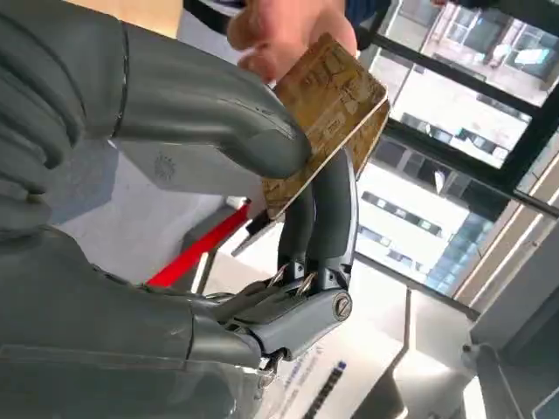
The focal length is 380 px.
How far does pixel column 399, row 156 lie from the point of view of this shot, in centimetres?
374.0cm
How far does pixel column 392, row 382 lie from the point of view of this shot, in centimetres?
274.9cm
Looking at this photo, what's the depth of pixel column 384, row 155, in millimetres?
3772mm
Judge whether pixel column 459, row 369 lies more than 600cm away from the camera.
No
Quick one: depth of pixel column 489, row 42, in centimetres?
282.9cm
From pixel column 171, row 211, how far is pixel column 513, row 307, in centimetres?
262.9cm
